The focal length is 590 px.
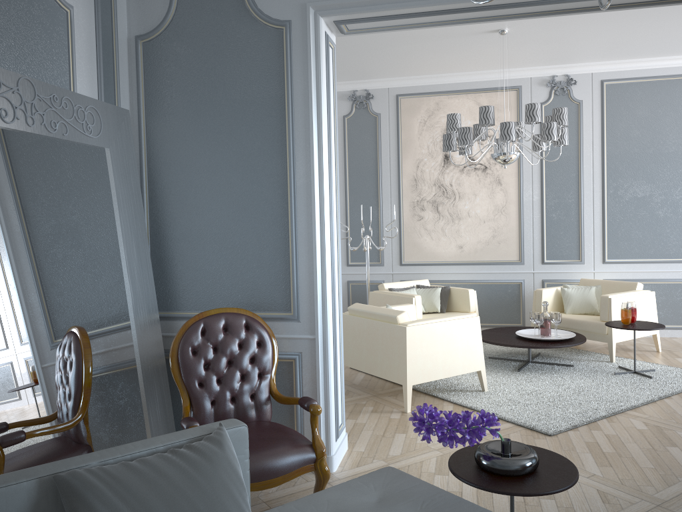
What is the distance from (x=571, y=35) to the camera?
4960 mm

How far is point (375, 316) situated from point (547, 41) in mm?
2928

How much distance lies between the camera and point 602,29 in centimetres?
484

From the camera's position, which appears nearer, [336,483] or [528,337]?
[336,483]

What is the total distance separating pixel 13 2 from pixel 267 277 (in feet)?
5.04

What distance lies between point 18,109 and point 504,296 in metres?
5.07

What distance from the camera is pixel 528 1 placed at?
266cm

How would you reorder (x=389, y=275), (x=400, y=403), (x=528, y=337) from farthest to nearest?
(x=389, y=275) → (x=528, y=337) → (x=400, y=403)

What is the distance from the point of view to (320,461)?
2406mm

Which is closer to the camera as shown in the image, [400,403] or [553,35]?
[400,403]

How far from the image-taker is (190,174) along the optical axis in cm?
296

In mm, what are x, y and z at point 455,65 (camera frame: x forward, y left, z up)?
(5818, -1132, 1778)

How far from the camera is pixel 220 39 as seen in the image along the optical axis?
9.51ft

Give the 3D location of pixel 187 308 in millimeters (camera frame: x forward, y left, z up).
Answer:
(2991, 778, -317)

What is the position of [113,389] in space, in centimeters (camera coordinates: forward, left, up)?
(251, 97, -61)

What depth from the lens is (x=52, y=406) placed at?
7.06 feet

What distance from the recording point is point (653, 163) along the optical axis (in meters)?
5.85

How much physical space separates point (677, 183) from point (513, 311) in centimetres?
202

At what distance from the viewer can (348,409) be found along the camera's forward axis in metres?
3.86

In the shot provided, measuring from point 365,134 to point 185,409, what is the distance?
4.45 meters

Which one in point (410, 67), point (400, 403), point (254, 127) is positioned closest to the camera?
point (254, 127)

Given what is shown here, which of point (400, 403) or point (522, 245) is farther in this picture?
point (522, 245)

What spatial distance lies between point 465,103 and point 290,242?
13.0ft
